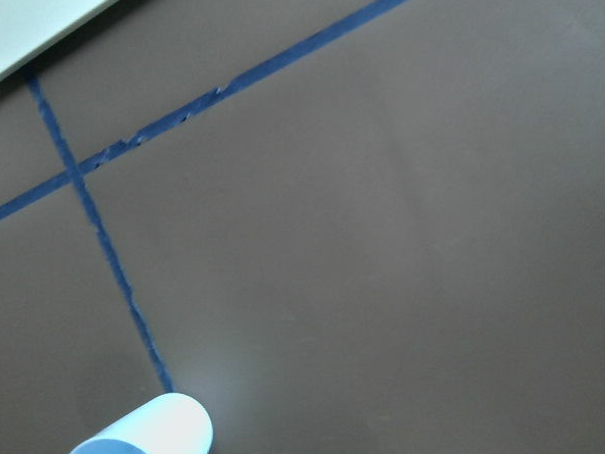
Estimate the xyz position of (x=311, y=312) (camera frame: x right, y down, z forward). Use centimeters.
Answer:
(0.7, 6.1, 33.6)

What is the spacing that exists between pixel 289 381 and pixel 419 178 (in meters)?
0.17

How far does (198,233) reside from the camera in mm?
345

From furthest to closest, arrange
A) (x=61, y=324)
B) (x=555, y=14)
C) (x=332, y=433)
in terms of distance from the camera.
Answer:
(x=61, y=324) → (x=332, y=433) → (x=555, y=14)

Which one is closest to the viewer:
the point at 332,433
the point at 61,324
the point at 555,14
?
the point at 555,14

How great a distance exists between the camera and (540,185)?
30.2 centimetres

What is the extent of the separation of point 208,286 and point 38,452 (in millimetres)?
207

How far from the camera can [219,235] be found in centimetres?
34.3

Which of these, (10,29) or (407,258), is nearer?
(407,258)

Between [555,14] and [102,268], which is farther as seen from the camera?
[102,268]

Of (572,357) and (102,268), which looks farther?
(102,268)

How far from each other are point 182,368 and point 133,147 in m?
0.17

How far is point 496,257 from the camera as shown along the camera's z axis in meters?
0.31

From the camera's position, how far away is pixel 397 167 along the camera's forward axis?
12.45 inches

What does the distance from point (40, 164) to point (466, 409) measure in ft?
1.18

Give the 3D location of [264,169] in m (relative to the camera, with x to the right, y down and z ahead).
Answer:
(-0.027, -0.040, 0.332)

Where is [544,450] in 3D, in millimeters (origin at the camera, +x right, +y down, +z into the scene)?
(163, 151, 317)

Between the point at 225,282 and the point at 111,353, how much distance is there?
0.11 meters

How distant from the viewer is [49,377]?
379mm

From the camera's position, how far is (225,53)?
0.33 metres

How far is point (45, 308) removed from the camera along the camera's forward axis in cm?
37.4

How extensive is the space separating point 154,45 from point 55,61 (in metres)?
0.08

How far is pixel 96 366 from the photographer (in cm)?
37.1
